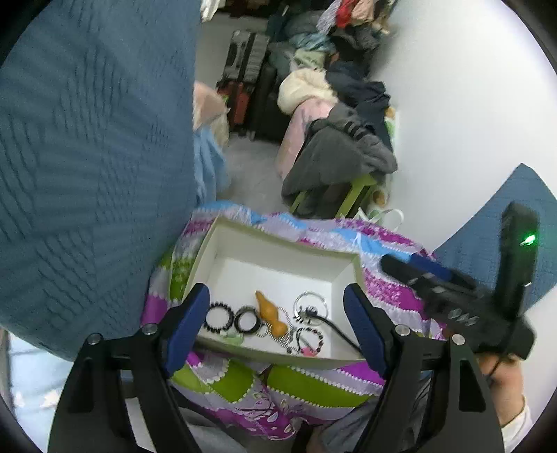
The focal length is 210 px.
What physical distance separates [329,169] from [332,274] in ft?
1.768

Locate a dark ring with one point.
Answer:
[246,321]

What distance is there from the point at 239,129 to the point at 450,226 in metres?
1.541

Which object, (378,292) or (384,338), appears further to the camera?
(378,292)

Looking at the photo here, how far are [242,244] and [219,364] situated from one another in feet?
0.642

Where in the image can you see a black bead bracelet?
[218, 317]

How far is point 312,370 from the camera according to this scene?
28.8cm

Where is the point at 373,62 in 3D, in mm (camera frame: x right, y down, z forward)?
(727, -1246, 1102)

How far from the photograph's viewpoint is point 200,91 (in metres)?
0.358

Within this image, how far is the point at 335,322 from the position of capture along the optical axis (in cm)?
34.3

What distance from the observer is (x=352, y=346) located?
26.8 cm

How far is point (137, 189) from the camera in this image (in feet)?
0.583

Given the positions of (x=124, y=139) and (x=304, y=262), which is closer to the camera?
(x=124, y=139)

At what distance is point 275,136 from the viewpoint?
1.559 m

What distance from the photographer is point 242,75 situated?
1200 millimetres

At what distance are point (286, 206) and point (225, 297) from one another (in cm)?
88.8

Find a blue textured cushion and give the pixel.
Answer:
(91, 167)

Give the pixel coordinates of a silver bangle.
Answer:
(310, 303)

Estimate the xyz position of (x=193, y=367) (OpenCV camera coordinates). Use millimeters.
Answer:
(-91, 152, 187)

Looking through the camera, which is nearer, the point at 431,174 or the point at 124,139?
the point at 124,139

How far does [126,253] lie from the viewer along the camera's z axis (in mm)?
170
